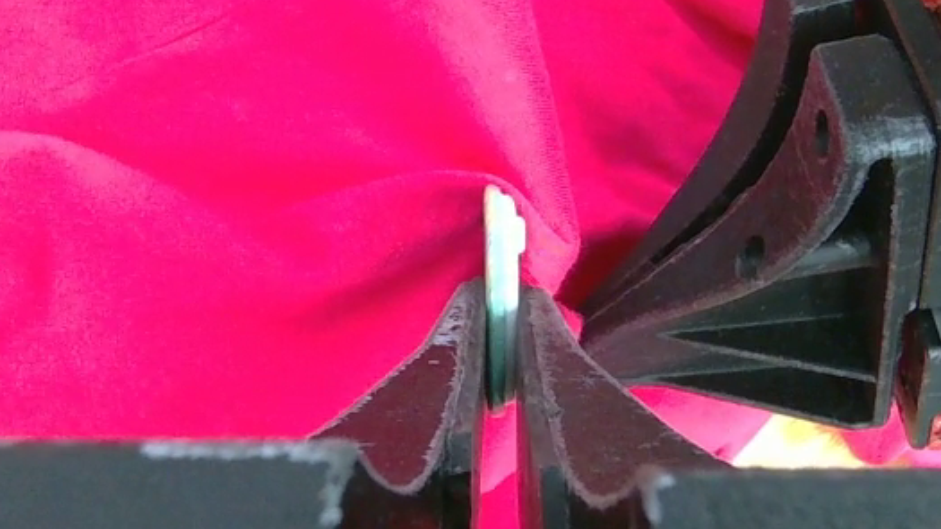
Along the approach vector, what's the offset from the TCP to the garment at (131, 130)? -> 4.2cm.
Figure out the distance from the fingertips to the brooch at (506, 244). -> 1.4cm.
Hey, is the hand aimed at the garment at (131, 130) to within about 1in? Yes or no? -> No.
